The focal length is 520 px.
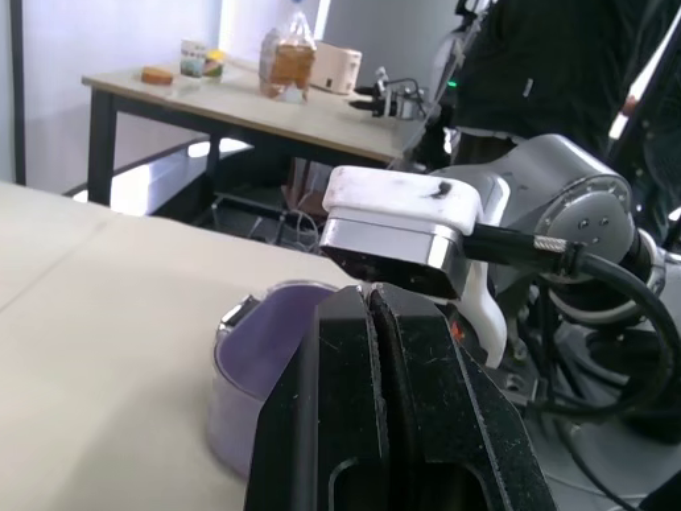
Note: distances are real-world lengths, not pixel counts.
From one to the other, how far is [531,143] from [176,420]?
0.276m

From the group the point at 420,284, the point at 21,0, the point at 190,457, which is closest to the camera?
the point at 420,284

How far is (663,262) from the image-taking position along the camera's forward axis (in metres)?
0.299

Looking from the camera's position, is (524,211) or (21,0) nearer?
(524,211)

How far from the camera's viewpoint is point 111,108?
3.664 feet

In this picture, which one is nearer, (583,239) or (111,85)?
(583,239)

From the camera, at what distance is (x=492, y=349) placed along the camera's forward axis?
0.210 metres

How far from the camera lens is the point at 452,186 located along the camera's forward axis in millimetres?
141

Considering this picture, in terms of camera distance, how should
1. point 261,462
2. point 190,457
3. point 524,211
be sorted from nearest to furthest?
point 261,462
point 524,211
point 190,457

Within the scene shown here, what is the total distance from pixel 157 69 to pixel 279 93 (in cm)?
31.5

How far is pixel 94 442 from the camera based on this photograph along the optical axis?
30.9 centimetres

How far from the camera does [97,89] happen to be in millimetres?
1099

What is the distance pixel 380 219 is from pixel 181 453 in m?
0.248

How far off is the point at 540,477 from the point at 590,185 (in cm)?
21.1

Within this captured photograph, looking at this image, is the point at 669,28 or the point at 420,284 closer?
the point at 420,284

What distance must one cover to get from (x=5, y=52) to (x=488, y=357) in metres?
1.138

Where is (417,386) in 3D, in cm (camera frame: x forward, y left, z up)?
(6.5, -1.0, -1.6)

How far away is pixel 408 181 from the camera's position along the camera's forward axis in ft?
0.472

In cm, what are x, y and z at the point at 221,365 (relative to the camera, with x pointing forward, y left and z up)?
(29.4, 6.9, -6.3)

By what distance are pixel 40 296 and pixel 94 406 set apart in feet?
0.478

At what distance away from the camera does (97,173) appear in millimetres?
1127

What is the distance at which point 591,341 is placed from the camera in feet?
1.054

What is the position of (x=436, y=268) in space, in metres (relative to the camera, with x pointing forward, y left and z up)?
(0.135, -0.025, -0.003)
